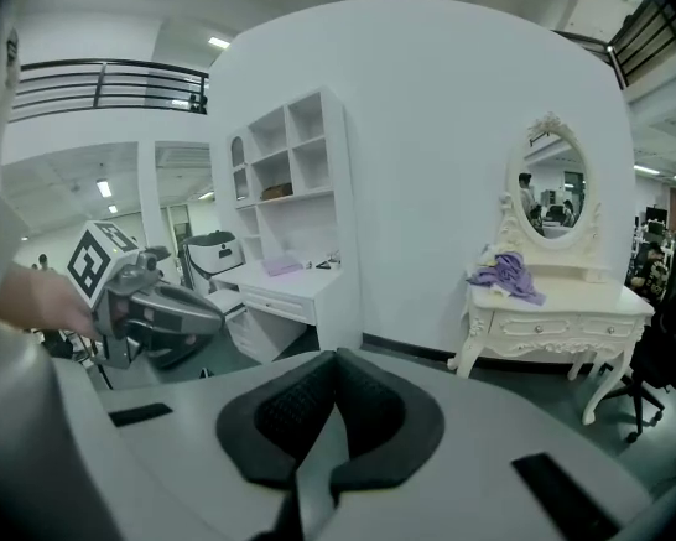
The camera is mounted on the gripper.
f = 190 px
**Question:** Depth to the point at [411, 357], please. Round it.
**Answer:** 138 cm.

**Question:** The point at [348, 113] or the point at [165, 235], farther from camera?
**Answer:** The point at [165, 235].

**Question:** checking depth order, the point at [425, 136] or the point at [223, 369] nearer the camera?
**Answer:** The point at [425, 136].

**Question:** how far away is the point at [425, 136] from the point at [165, 235]
Round it.
**Answer:** 671 cm.

**Question:** What is the distance between the camera and the point at [334, 112]? Round it.
**Answer:** 95 cm.

**Question:** Compute the depth of the point at [458, 248] in camera coordinates. Round it.
**Answer:** 100 cm.

**Question:** how far apart the point at [458, 248] and the point at [348, 113]
Round it.
**Answer:** 114 cm.

